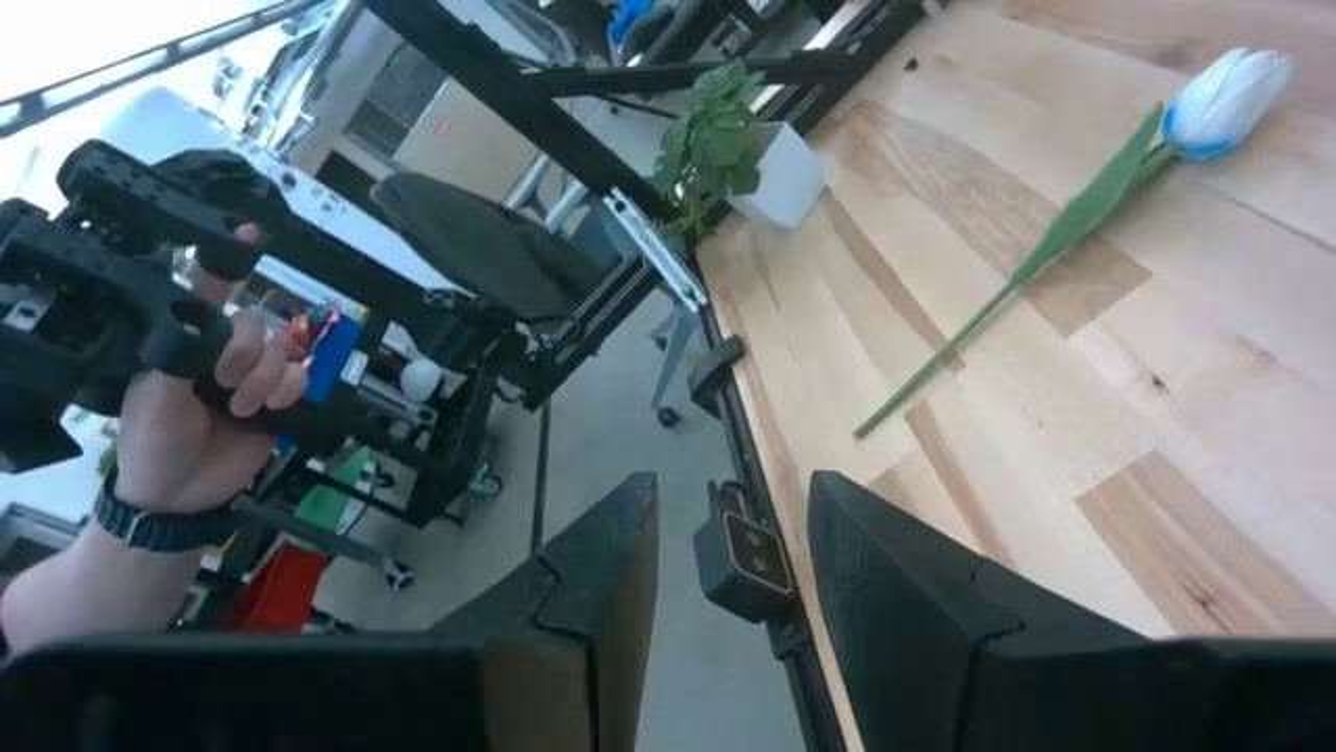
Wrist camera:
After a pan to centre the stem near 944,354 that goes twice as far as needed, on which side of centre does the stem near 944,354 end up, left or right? Left
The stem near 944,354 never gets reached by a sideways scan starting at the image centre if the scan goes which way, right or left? Left
